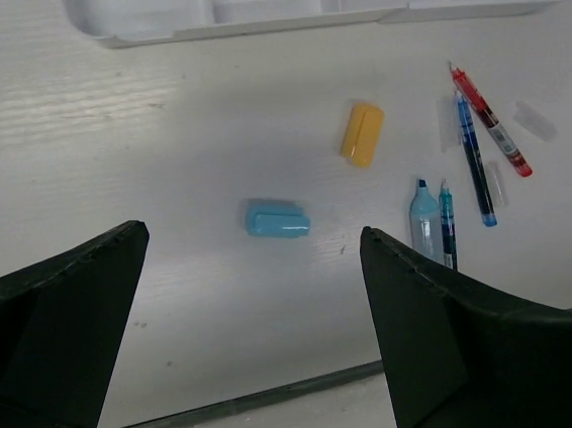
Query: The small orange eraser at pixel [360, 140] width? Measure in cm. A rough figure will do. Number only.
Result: 2
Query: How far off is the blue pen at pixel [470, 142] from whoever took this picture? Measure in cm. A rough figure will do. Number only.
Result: 32
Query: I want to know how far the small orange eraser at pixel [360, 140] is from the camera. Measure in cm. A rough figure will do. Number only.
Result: 29
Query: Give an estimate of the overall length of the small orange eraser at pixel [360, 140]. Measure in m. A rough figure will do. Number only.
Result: 0.05
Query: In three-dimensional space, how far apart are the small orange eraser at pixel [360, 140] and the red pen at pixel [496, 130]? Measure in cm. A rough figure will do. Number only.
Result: 12
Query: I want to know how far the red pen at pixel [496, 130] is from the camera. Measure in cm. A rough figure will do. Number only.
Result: 32
